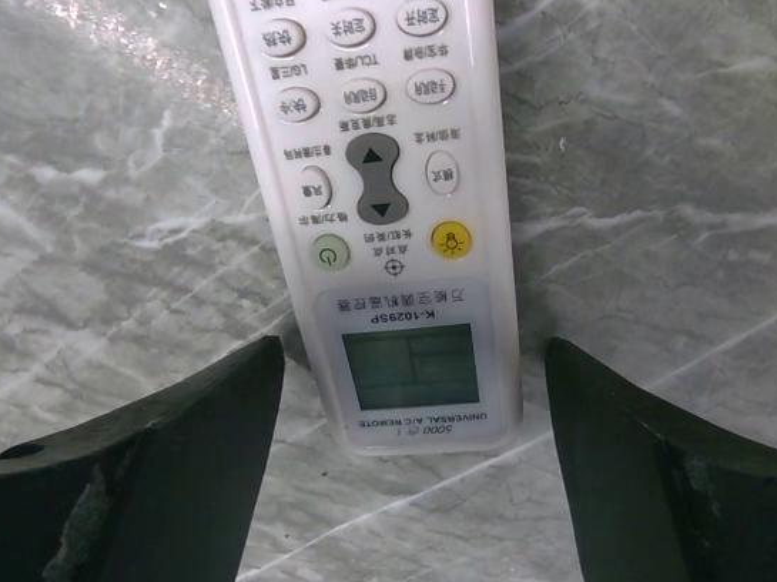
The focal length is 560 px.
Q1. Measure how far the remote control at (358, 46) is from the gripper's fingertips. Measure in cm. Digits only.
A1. 7.9

